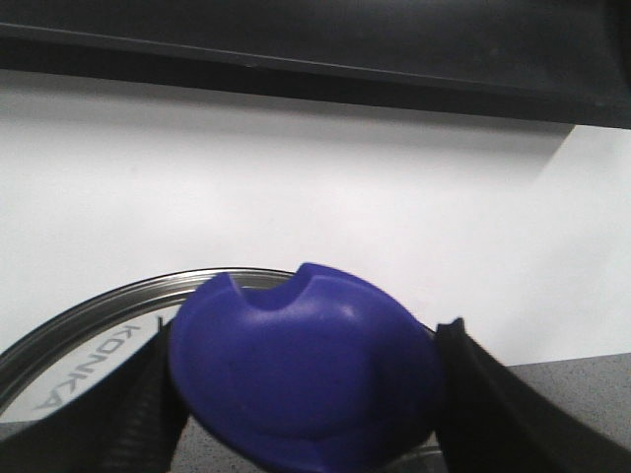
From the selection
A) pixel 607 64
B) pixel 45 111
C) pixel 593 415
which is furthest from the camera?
pixel 593 415

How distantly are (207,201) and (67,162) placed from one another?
0.309 feet

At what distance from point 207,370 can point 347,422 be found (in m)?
0.032

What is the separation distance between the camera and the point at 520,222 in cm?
46.1

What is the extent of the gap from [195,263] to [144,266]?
0.123 feet

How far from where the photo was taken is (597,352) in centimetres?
60.3

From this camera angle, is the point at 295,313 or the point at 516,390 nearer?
the point at 516,390

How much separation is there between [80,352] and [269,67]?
0.164 m

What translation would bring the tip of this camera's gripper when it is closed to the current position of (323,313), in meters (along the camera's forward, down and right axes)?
(0.004, -0.009, 0.002)

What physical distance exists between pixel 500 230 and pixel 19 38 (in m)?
0.399

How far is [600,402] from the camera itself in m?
0.539

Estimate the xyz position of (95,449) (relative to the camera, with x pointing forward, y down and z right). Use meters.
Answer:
(0.070, 0.033, -0.032)

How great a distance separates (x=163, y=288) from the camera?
0.180 metres

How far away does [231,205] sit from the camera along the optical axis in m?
0.366

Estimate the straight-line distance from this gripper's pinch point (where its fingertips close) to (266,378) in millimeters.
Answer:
15

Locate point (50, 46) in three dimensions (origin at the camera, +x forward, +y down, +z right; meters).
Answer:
(0.229, -0.079, -0.124)

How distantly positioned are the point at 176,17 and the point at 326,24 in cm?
8.2

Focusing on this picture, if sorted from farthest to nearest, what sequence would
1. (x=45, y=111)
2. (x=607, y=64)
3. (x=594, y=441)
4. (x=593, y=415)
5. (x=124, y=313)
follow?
(x=593, y=415) > (x=607, y=64) > (x=45, y=111) > (x=124, y=313) > (x=594, y=441)

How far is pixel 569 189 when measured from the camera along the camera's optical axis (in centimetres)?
45.8

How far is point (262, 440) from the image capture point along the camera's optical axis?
9.6 cm

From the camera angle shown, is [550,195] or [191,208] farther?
[550,195]

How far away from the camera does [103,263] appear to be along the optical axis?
0.359 meters

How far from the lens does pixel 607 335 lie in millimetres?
590

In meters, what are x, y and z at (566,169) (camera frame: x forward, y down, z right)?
(0.446, -0.043, 0.228)

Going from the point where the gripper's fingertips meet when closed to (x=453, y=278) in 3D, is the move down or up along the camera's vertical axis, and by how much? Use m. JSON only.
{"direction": "down", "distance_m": 0.027}

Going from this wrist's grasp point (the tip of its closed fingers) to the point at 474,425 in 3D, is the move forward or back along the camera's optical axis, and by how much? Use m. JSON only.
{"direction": "back", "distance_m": 0.020}

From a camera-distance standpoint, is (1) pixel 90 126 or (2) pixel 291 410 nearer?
(2) pixel 291 410
